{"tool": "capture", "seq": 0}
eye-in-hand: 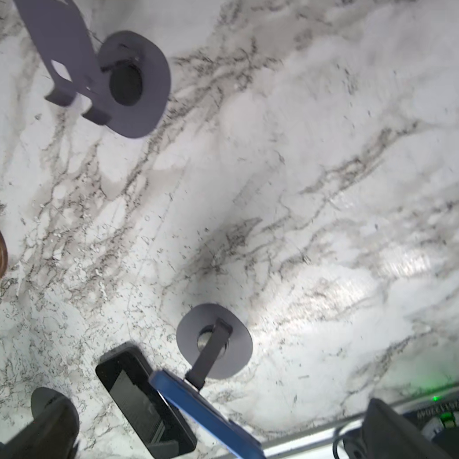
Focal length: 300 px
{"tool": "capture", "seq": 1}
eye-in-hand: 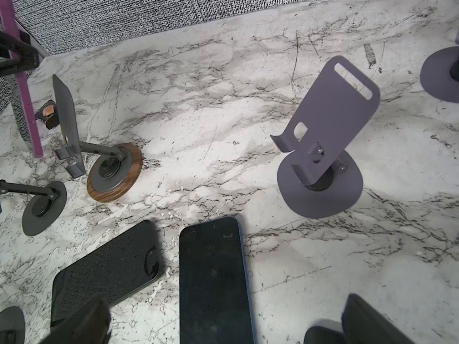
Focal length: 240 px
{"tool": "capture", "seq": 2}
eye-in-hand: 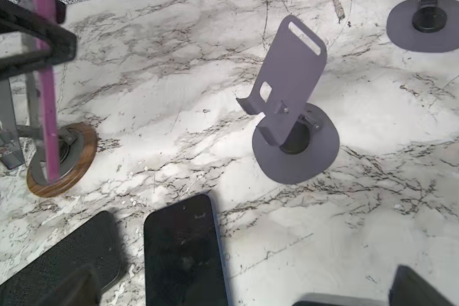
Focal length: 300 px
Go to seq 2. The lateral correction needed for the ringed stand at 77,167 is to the left.
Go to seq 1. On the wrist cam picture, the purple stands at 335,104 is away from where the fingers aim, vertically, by 0.050 m up.
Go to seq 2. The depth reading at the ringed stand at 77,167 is 0.357 m.
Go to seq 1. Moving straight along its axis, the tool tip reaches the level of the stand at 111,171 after 0.265 m.
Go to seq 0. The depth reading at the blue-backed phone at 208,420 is 0.136 m.
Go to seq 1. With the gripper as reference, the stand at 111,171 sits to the left.
